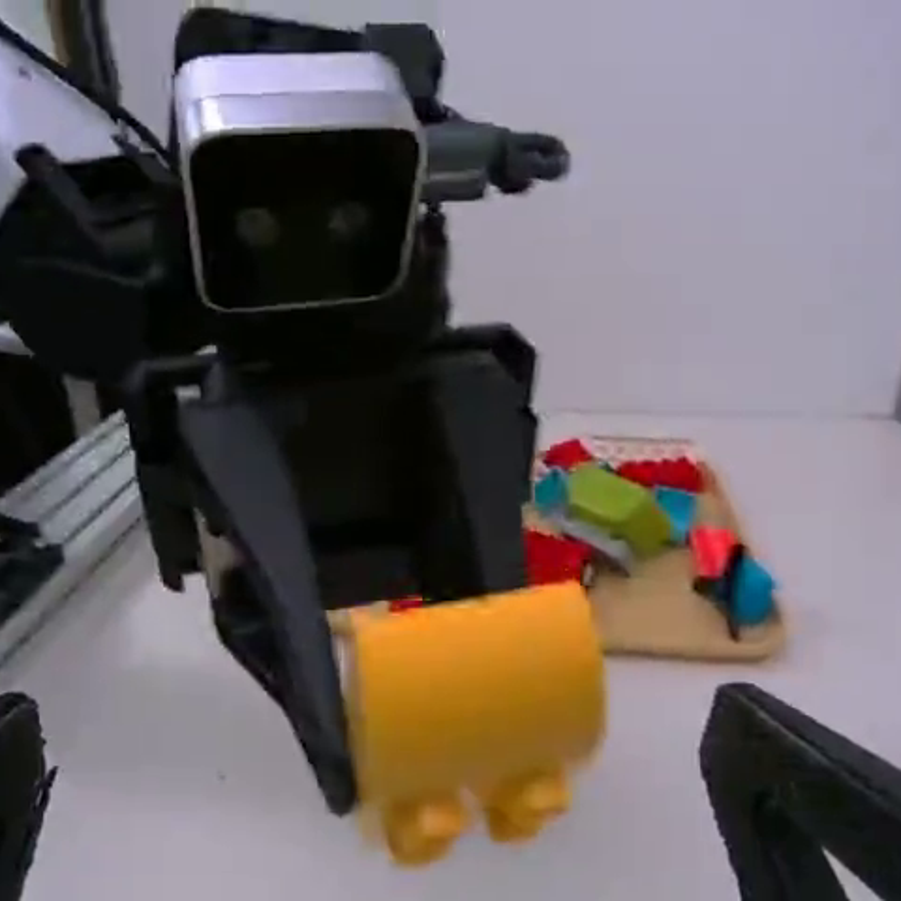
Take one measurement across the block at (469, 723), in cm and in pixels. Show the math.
Real span ≈ 4.2 cm
Opposite edges: (351, 742), (605, 702)
Apparent span = sqrt((605 - 351)^2 + (742 - 702)^2) = 257 px
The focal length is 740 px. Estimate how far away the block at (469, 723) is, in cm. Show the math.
Distance from the camera = focal length * real span / apparent span = 740 * 4.2 / 257 = 12.1 cm
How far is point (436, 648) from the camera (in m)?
0.119
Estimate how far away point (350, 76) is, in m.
0.133
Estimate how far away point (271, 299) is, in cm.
15.2
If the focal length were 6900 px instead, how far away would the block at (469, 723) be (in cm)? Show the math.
Distance from the camera = focal length * real span / apparent span = 6900 * 4.2 / 257 = 112.8 cm
